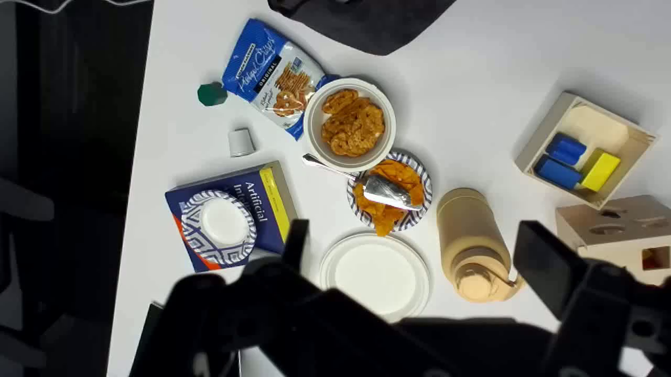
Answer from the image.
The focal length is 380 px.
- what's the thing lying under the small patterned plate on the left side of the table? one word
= Book
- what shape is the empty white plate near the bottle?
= The empty white plate is round.
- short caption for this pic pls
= Snacks, plates and blocks on a white table
- i need the depth for the metal utensil at pixel <387, 193>
Give it in cm. Just the number.
= 68.5
- Measure the small green pc at pixel <212, 93> to the yellow block at pixel <600, 169>, straight line. Give it in cm. Just the number.
= 65.4
